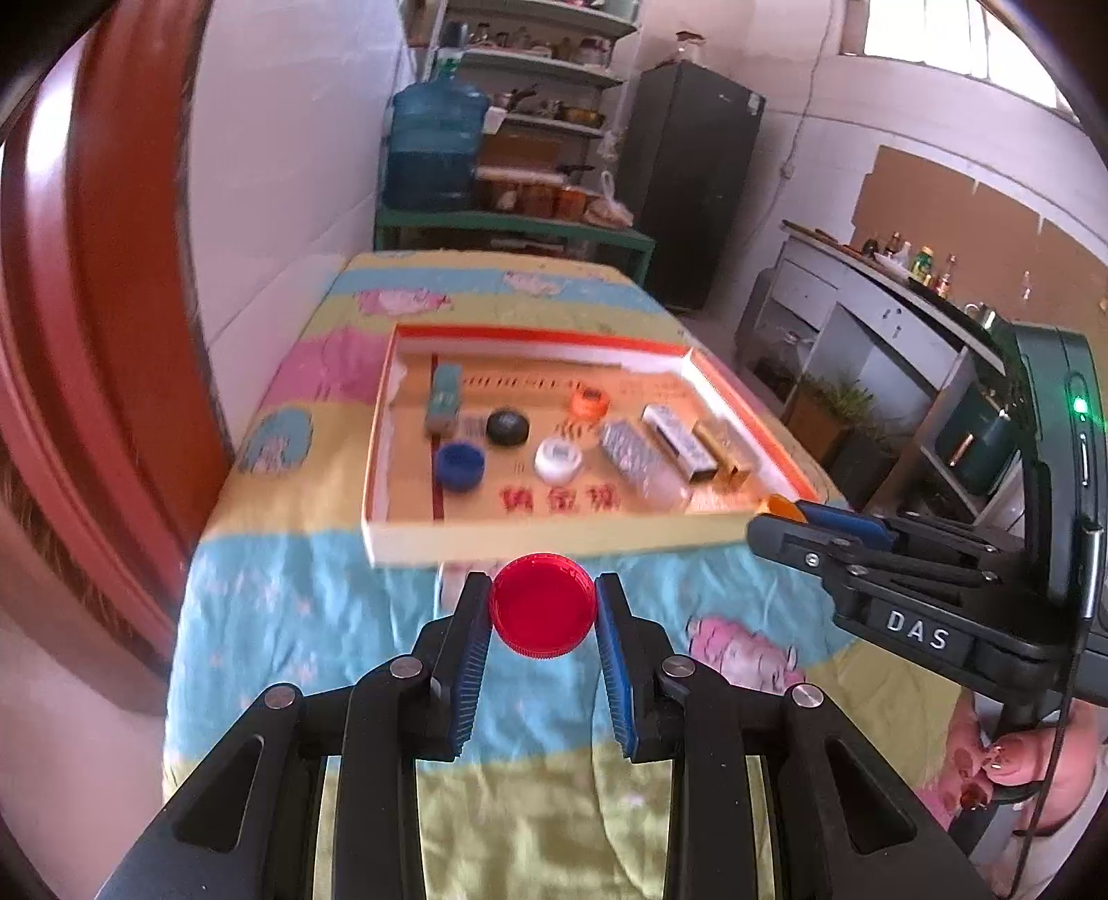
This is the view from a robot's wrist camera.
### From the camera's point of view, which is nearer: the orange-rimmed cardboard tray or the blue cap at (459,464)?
blue cap

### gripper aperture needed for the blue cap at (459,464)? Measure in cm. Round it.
3

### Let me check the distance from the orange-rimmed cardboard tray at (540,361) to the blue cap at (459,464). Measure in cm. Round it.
18

